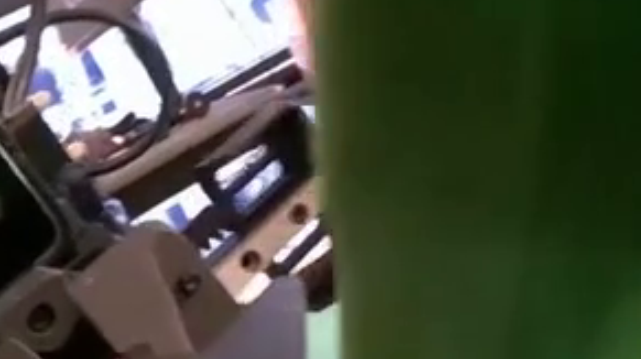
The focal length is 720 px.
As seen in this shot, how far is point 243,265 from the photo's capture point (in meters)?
0.193

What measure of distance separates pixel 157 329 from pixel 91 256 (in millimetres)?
42

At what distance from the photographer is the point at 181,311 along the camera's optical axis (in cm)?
16.6

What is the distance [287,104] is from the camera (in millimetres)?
208

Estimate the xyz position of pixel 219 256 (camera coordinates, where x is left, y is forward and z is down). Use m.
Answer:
(0.027, 0.190, 0.021)

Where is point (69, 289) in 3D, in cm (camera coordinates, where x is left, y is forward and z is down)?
(5.8, 16.4, 2.6)

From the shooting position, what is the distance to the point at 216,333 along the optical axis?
0.559 ft

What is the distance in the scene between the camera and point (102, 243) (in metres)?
0.195

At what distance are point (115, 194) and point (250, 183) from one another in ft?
2.424

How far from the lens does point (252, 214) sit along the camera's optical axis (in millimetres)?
200

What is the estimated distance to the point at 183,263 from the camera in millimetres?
171

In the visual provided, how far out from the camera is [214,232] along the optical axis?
195 millimetres

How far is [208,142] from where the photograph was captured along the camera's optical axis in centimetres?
95.2

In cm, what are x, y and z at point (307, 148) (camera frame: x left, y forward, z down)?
(0.4, 21.2, -0.9)
